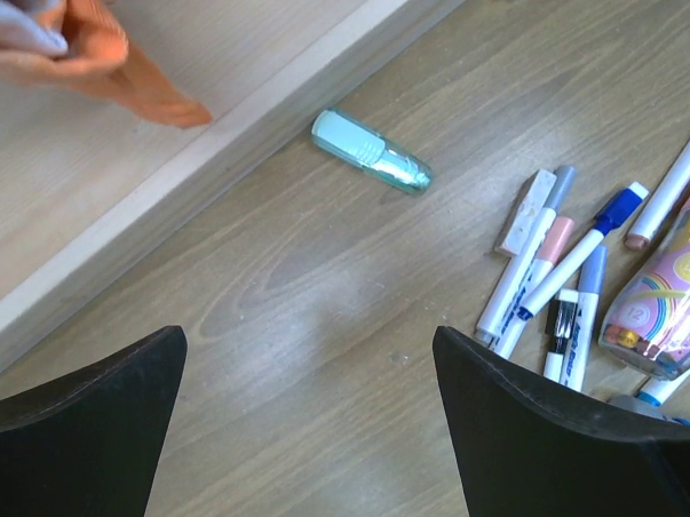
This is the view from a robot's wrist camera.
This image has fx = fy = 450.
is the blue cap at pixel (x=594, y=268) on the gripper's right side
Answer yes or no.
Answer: Yes
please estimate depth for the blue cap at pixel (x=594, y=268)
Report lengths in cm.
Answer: 27.4 centimeters
